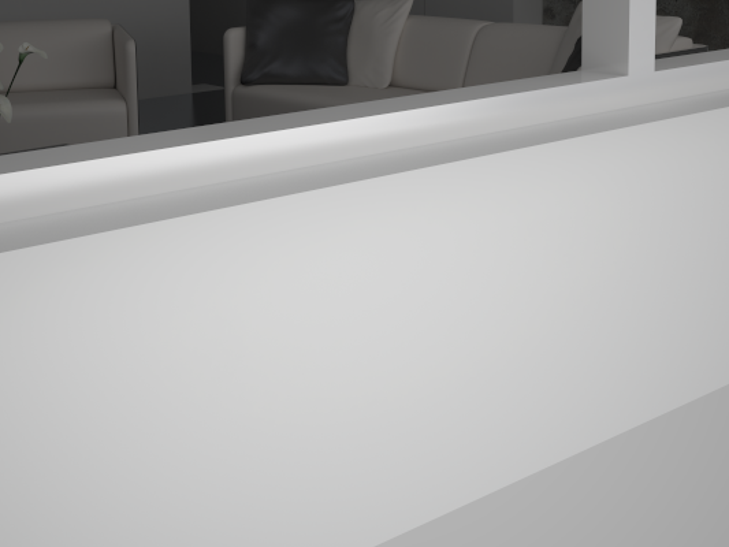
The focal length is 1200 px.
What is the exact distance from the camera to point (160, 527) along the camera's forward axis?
2.13 metres

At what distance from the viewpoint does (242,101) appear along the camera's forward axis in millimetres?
5940

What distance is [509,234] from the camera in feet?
8.41

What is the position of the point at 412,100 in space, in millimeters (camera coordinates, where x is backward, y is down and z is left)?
(-1960, -282, -79)

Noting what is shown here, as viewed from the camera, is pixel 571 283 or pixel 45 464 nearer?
pixel 45 464

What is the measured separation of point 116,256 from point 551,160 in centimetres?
106

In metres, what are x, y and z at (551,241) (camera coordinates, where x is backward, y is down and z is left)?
(-2.66, -0.07, -0.41)

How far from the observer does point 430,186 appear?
7.81 ft

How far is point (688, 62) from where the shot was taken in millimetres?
2388

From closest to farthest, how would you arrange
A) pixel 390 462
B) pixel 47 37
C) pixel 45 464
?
1. pixel 45 464
2. pixel 390 462
3. pixel 47 37

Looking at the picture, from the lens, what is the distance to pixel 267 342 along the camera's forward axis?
7.21ft

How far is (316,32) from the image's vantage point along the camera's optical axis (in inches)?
234

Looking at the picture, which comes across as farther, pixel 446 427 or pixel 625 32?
pixel 446 427

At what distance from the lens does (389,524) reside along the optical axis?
251 cm

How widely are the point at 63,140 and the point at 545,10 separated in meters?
3.70

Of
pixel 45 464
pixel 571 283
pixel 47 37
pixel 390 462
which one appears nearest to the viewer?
pixel 45 464

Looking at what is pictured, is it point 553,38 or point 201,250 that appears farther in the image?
point 553,38

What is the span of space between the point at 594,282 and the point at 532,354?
0.24m

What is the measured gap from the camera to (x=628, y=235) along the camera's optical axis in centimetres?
284

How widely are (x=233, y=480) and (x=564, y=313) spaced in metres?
0.90

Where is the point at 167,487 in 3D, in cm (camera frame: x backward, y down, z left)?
(-212, 36, 33)

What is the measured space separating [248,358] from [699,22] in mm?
5542

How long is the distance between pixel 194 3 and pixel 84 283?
9.02 metres
